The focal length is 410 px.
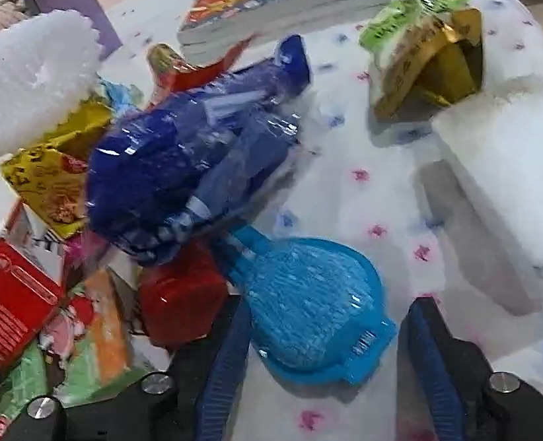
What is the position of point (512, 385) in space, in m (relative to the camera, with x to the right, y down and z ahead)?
(0.050, 0.036, 0.071)

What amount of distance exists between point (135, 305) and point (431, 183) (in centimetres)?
12.3

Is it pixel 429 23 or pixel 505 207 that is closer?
pixel 505 207

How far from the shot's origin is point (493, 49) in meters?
0.178

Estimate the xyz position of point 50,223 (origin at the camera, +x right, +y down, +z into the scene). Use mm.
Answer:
(-109, 3, 179)

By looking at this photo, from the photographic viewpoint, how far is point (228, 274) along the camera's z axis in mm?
145

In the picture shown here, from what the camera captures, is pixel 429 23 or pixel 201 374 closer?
pixel 201 374

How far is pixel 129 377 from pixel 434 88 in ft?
0.527

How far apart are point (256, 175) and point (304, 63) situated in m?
0.052

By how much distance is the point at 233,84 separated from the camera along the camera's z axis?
0.131 m

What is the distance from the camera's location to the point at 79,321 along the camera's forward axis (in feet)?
0.438

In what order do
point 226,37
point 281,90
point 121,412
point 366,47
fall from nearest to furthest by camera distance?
point 121,412 < point 281,90 < point 366,47 < point 226,37

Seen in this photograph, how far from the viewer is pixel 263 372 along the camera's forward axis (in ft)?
0.425

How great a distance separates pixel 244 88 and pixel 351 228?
0.213 feet

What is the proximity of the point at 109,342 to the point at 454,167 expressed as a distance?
0.127 meters

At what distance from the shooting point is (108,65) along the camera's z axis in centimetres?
38.9

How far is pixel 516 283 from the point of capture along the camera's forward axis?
110 millimetres

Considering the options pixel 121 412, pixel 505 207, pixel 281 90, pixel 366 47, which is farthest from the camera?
pixel 366 47

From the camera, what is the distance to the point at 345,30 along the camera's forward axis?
244mm

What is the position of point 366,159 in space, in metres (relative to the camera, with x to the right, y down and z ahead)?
(0.041, -0.026, 0.170)

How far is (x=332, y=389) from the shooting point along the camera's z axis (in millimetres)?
117

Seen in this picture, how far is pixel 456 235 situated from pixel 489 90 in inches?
2.19
